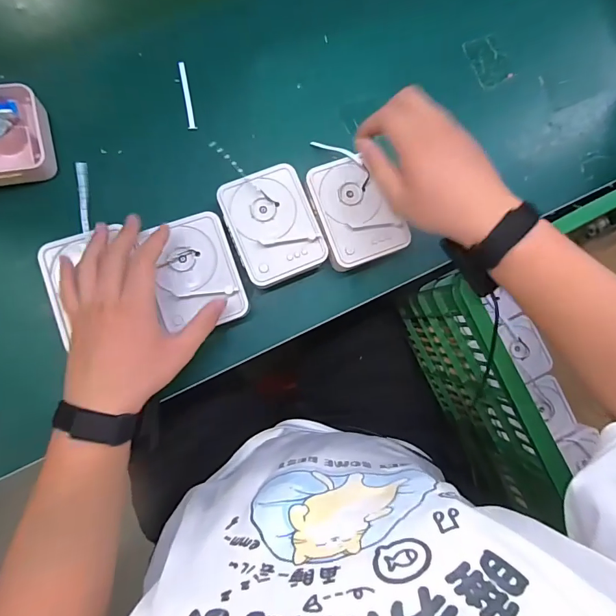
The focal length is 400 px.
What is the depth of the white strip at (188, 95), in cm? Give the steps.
Endpoints: (180, 61), (193, 130)
Real span ≈ 9.0 cm
Span in the image = √((193 - 180)² + (130 - 61)²) = 70 px
Depth = focal length · real span / span in the image = 400 · 9.0 / 70 = 51.4 cm
